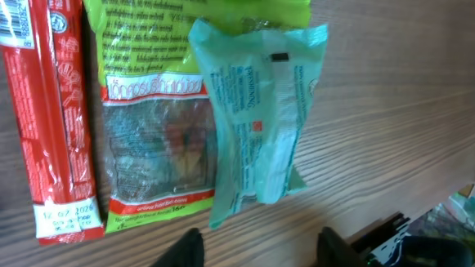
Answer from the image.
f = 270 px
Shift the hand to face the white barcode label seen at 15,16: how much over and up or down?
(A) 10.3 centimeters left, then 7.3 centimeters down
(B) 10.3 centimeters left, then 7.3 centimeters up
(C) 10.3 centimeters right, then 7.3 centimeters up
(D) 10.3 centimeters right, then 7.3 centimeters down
(B) 10.3 centimeters left, then 7.3 centimeters up
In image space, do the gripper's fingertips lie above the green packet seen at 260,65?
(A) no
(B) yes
(A) no
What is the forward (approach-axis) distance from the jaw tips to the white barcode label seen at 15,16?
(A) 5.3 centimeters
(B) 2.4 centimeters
(A) 5.3 centimeters
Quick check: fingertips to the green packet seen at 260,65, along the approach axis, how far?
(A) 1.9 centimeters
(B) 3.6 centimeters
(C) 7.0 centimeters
(C) 7.0 centimeters
